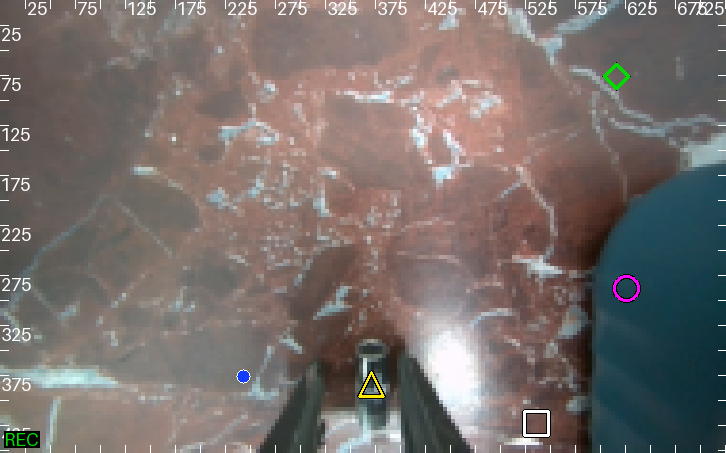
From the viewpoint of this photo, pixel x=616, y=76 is ninety-one millimetres away.
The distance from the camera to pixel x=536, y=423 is one hundred two millimetres.
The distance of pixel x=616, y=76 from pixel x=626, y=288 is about seventy-one millimetres.
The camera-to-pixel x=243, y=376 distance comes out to ninety-seven millimetres.
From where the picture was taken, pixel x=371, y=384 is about eighty-seven millimetres away.
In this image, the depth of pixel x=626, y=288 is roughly seventy-eight millimetres.
